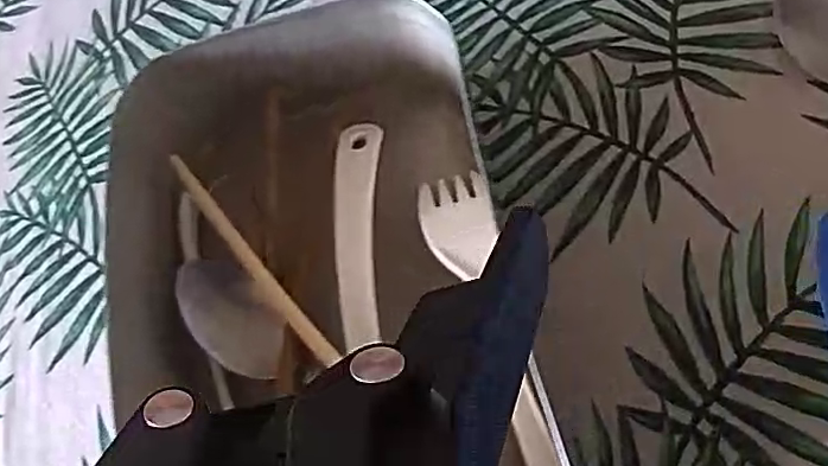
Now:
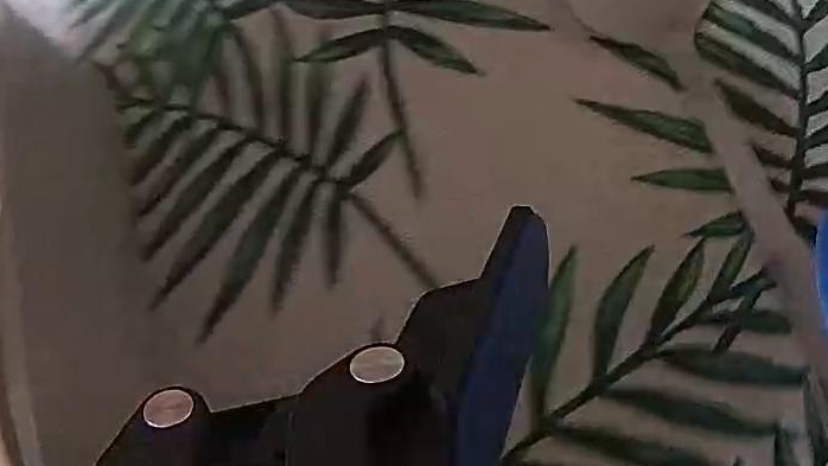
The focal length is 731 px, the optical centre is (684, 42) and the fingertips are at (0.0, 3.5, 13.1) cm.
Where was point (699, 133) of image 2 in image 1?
out of view
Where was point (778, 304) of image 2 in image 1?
out of view
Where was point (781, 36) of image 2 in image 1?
out of view
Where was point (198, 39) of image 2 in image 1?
[532, 69]
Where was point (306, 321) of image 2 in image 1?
[635, 247]
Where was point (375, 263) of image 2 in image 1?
[685, 209]
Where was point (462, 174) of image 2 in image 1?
[734, 157]
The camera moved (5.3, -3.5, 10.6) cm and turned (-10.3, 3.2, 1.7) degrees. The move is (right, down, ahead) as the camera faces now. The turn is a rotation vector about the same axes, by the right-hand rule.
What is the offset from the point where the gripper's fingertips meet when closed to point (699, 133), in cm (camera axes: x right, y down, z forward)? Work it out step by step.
Same point in image 1: out of view, so can't triangulate
Estimated depth ~ 16.0 cm
Right of the camera = (x - centre x) * depth / focal length = (699 - 684) * 16.0 / 731 = 0.3 cm
Down from the camera = (y - centre y) * depth / focal length = (133 - 42) * 16.0 / 731 = 2.0 cm
Offset = (right, down, depth) - fingertips = (0.3, 2.0, 16.0) - (0.0, 3.5, 13.1) = (0.3, -1.5, 2.9) cm
Is that point where the fingertips would close? no
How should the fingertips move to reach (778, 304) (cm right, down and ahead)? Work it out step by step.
Same point in image 1: out of view, so can't triangulate
Estimated depth ~ 14.5 cm
Right of the camera ~ 2.0 cm
Down from the camera ~ 5.5 cm
Offset = (right, down, depth) - fingertips = (2.0, 5.5, 14.5) - (0.0, 3.5, 13.1) = (2.0, 2.0, 1.4) cm
Is that point where the fingertips would close? no
